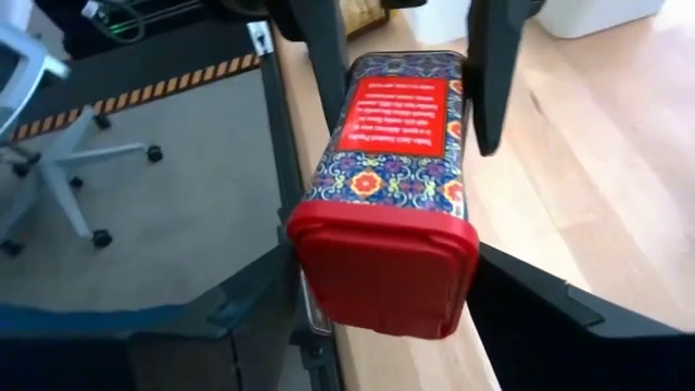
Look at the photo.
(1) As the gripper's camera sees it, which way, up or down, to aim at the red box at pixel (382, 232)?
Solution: up
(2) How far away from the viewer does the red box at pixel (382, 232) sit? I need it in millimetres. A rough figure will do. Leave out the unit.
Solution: 79
